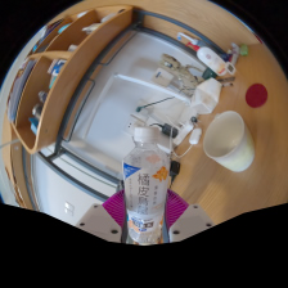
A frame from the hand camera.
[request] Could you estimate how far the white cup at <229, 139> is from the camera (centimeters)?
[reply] It's 18.0 centimeters away.
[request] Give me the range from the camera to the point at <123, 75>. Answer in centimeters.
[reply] The depth is 40.4 centimeters.
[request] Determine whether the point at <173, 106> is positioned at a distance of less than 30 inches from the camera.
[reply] Yes
